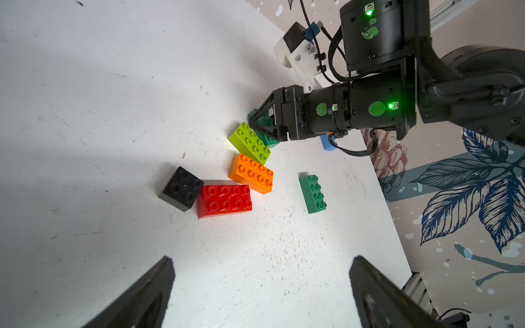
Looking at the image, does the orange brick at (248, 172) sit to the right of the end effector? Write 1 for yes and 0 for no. 0
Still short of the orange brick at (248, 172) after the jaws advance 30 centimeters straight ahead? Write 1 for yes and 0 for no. 0
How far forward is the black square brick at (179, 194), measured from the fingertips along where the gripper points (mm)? 88 millimeters
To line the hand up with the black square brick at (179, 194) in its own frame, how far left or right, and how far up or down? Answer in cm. Left: 8.2 centimeters, down: 2.3 centimeters
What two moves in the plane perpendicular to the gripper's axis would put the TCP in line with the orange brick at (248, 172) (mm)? Left: 17 millimeters, down: 40 millimeters
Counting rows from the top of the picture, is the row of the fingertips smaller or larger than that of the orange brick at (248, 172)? Larger
